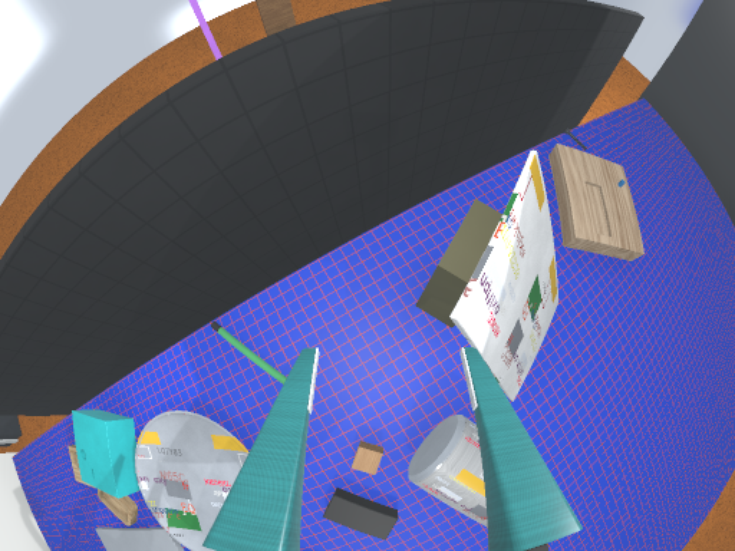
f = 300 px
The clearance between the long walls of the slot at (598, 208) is 30 mm.
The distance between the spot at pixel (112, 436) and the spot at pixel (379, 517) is 316 mm.
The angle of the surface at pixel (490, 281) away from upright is 37 degrees.
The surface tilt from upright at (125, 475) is 0 degrees.
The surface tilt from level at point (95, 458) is 0 degrees.
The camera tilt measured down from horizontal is 73 degrees.
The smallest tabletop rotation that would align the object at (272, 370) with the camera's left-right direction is 32 degrees.
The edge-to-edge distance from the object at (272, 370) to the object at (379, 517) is 106 mm.
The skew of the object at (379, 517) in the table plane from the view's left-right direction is 23 degrees.
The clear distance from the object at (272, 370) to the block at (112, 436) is 182 mm.
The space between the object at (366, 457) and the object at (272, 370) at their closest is 75 mm.
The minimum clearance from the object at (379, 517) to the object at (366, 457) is 35 mm.
